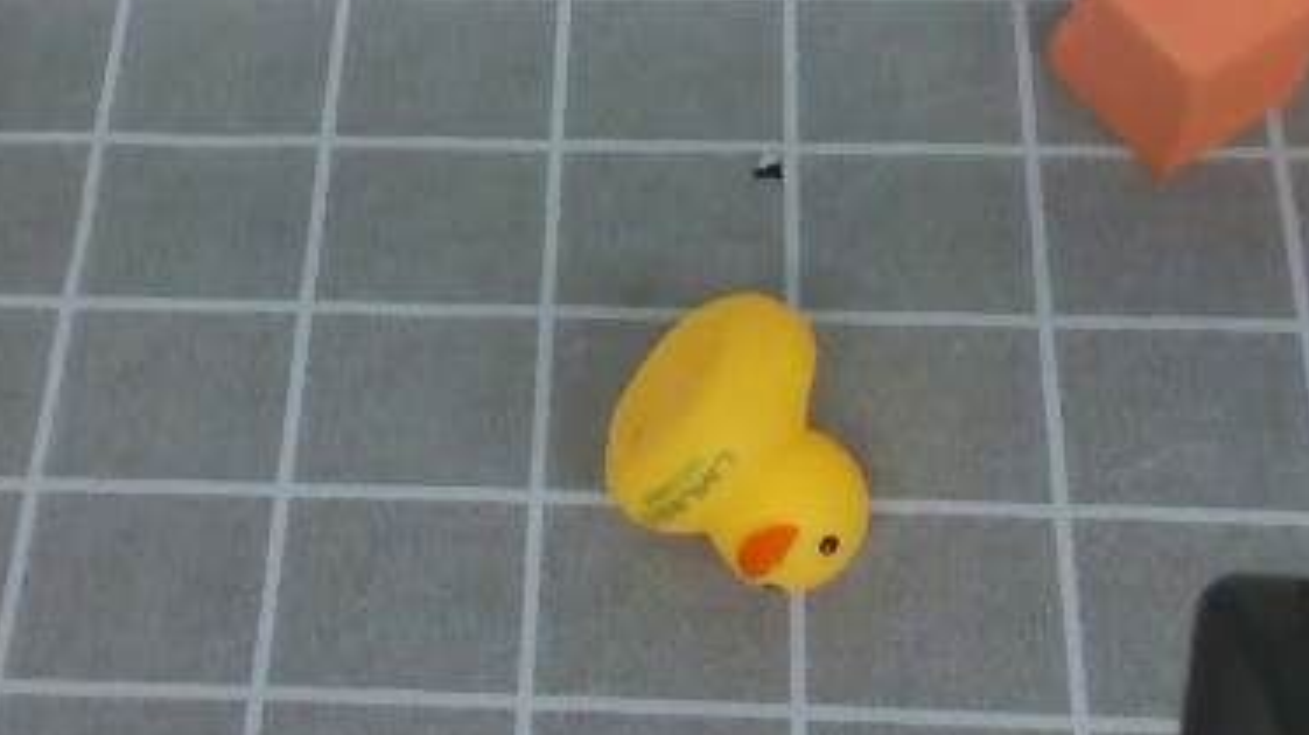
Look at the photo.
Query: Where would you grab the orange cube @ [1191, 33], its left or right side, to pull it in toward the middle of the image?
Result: left
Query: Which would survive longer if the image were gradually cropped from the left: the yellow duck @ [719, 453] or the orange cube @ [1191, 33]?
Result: the orange cube
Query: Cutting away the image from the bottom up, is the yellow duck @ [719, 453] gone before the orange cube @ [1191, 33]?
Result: yes
